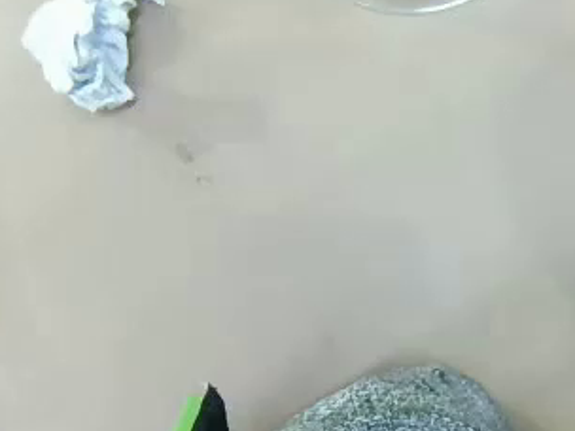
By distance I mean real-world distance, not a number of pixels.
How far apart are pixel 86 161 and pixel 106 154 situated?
0.01 metres

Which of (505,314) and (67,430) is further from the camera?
(67,430)

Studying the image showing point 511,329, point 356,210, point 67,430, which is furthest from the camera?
point 67,430

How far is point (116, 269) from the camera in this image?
27.1 centimetres

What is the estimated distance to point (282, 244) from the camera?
0.827ft

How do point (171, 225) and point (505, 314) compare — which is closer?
point (505, 314)

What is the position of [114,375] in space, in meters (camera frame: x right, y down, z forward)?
(-0.070, 0.063, 0.266)

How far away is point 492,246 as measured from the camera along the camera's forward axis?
0.23 meters

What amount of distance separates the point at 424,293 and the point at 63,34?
0.544 feet

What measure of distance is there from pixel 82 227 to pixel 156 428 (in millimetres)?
87

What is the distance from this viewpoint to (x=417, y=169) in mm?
242

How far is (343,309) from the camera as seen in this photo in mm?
243

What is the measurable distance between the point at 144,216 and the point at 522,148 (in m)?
0.15

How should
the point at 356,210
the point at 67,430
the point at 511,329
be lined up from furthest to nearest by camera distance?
the point at 67,430 > the point at 356,210 > the point at 511,329

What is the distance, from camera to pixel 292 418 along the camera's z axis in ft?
0.80

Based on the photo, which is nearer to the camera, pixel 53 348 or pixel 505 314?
pixel 505 314

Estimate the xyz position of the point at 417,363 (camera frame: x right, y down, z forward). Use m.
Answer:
(0.045, 0.052, 0.233)

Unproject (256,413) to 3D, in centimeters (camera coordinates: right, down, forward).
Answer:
(-1.3, 7.3, 24.7)

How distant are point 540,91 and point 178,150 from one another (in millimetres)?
140

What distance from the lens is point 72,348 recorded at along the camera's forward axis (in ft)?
0.89

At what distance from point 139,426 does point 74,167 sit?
11.0cm

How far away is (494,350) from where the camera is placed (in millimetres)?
226

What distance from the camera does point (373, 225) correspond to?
24.4 cm
